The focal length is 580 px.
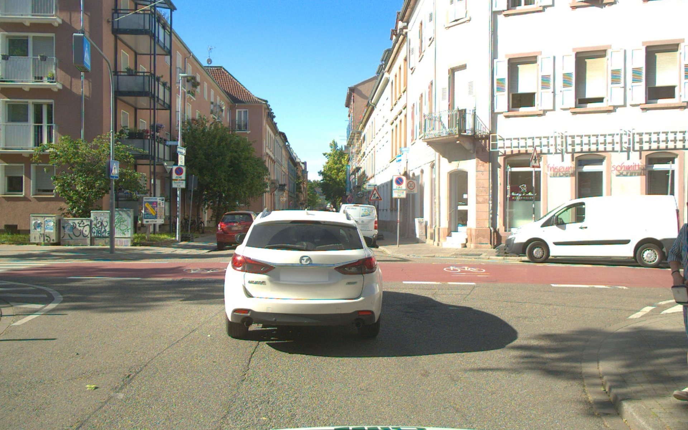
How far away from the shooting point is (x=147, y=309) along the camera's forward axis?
843 cm

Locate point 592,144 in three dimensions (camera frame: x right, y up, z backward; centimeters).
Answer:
(895, 237, -2136)

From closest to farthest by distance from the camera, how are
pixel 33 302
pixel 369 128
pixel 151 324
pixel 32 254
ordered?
pixel 151 324 → pixel 33 302 → pixel 32 254 → pixel 369 128

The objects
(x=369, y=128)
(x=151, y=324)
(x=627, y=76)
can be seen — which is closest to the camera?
(x=151, y=324)

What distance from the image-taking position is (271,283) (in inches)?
233

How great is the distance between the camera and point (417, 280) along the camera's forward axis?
12.1 m

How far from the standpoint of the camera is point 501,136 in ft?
73.9

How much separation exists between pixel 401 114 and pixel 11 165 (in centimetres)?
2198

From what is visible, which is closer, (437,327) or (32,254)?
(437,327)

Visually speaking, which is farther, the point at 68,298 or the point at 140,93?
the point at 140,93

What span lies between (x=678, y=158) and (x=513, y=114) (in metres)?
5.92

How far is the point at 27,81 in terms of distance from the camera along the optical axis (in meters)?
26.4

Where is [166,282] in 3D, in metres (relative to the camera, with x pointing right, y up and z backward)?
(-3.68, -1.35, -11.59)

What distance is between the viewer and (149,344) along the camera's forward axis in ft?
20.9

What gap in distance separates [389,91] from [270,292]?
38957 millimetres

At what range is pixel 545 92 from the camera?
2197 cm

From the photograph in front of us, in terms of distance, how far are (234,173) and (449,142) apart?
1706 cm

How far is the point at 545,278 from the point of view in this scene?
41.3ft

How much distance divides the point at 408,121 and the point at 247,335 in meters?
28.0

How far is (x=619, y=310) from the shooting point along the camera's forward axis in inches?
349

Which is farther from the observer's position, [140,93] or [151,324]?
[140,93]

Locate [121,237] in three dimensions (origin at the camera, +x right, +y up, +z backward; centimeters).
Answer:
(-891, -97, -2256)

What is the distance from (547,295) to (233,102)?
55408 mm
